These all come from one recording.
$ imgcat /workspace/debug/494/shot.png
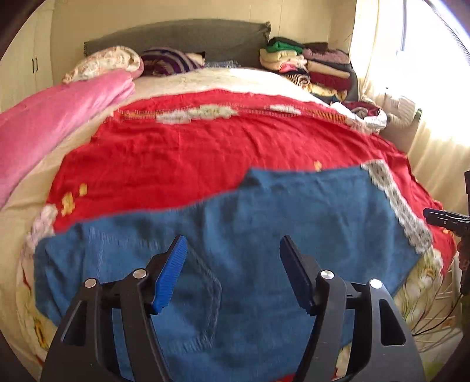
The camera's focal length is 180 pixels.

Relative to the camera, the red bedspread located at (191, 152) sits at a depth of 0.280 m.
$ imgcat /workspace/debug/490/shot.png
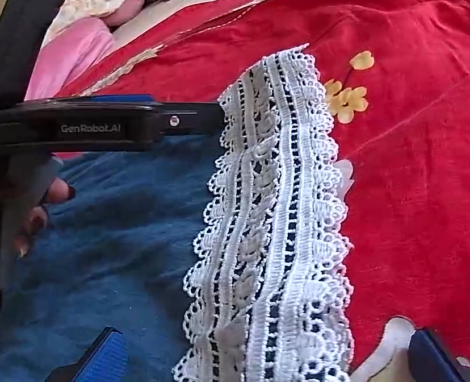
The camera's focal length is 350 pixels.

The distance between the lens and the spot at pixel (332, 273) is 0.111 m.
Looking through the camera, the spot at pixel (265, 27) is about 0.372 m away.
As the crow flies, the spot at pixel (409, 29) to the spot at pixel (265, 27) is 0.199 m.
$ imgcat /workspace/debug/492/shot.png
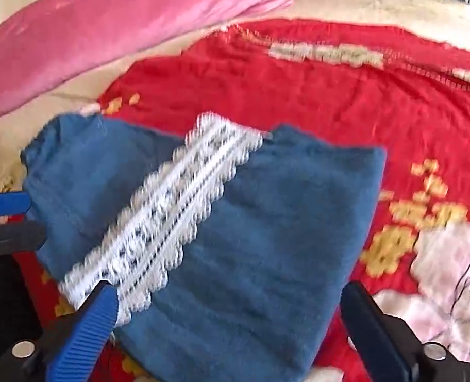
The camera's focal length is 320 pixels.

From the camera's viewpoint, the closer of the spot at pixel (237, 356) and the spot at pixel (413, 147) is the spot at pixel (237, 356).
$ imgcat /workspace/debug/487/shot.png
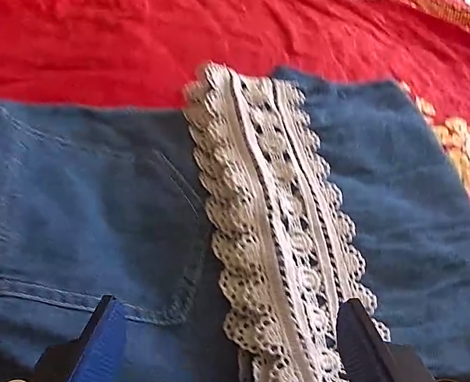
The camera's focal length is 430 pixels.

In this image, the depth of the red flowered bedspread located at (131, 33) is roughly 0.333 m.
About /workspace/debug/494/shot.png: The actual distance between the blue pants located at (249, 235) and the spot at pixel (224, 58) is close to 2.015 m.
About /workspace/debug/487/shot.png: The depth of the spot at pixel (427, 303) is 0.206 m.
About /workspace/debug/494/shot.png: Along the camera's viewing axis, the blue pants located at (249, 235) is 0.175 m out.
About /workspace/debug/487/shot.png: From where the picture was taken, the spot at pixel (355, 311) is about 0.105 m away.
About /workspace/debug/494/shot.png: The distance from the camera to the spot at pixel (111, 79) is 0.531 m.
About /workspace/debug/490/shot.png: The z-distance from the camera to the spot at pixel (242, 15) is 0.435 m.
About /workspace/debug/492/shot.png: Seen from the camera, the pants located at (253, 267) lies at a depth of 0.194 m.
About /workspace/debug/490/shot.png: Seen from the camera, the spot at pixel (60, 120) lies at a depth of 0.137 m.
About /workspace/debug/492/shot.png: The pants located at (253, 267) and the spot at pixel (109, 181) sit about 0.171 m from each other.
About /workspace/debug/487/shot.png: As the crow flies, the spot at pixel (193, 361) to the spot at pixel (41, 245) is 0.079 m.
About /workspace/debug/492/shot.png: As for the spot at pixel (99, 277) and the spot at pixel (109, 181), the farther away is the spot at pixel (109, 181).
